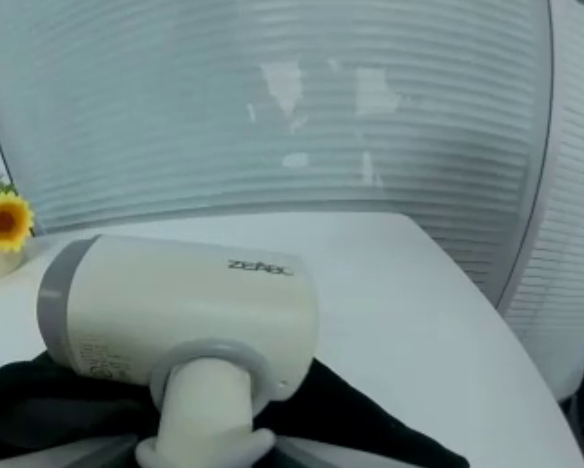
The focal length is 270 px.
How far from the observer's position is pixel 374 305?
10.46 inches

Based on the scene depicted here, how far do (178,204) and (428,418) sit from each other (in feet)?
1.603

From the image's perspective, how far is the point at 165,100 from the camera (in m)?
0.425

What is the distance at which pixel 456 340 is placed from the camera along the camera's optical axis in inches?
8.93

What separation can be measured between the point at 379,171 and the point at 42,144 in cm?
64.3

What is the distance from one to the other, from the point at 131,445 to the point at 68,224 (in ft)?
1.975

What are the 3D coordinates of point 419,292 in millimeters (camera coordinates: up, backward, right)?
(-56, -288, 137)

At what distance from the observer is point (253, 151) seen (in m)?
0.474

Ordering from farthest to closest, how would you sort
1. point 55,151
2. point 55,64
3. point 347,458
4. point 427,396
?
point 55,151 → point 55,64 → point 427,396 → point 347,458

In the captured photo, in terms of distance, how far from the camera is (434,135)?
1.571 ft

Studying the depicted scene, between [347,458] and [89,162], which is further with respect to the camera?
[89,162]

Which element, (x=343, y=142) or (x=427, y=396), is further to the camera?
(x=343, y=142)

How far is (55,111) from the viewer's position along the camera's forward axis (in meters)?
0.395

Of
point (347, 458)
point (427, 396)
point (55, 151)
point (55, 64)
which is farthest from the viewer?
point (55, 151)

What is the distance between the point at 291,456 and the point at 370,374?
13.0 centimetres

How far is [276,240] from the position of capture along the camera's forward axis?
390 mm

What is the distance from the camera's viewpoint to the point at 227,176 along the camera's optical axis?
485mm

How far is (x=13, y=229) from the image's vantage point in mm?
289

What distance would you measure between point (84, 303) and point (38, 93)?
1.892 feet

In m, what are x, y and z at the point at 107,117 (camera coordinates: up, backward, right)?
(0.229, -0.418, -0.309)

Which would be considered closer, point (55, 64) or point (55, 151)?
point (55, 64)

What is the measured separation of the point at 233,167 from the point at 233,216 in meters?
0.086

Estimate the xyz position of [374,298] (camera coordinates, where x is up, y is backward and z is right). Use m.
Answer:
(-0.061, -0.277, 0.084)
